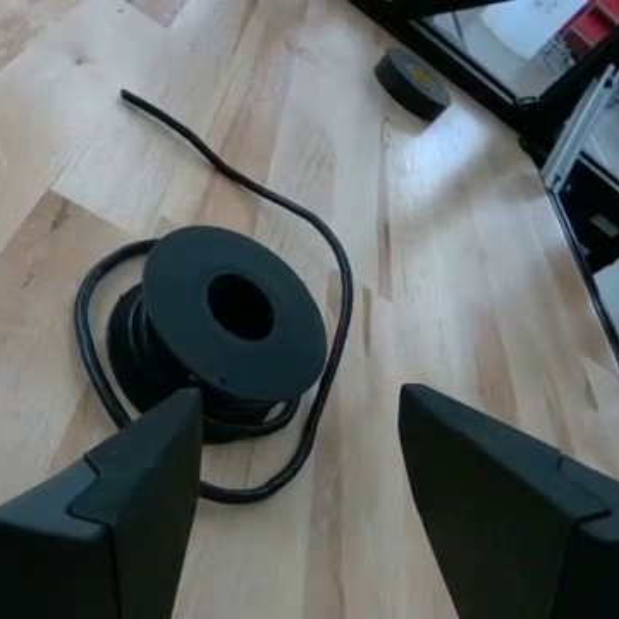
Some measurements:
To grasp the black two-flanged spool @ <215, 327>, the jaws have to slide left.
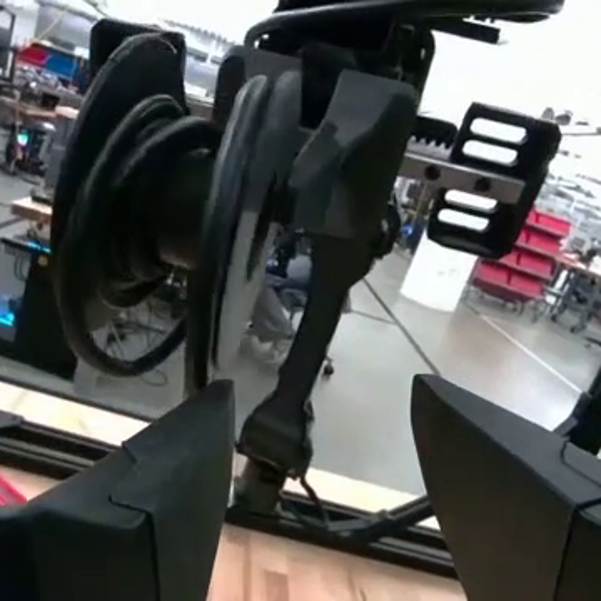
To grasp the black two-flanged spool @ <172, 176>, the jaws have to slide left.
